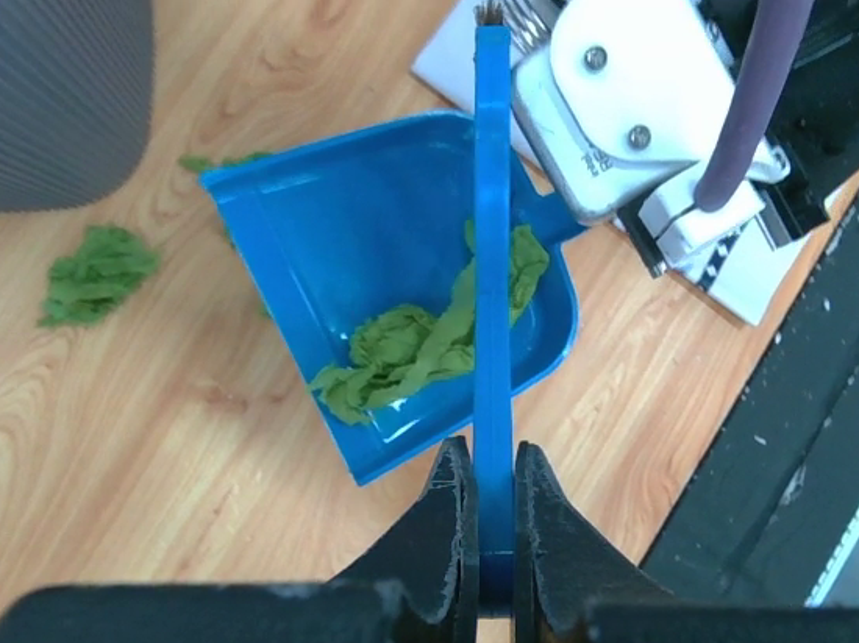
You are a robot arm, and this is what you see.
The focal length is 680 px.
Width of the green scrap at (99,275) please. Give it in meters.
0.04 m

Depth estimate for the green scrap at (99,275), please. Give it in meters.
0.38 m

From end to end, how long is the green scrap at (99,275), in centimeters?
7 cm

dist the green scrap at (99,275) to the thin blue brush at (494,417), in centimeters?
35 cm

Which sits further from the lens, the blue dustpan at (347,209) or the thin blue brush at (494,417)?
the blue dustpan

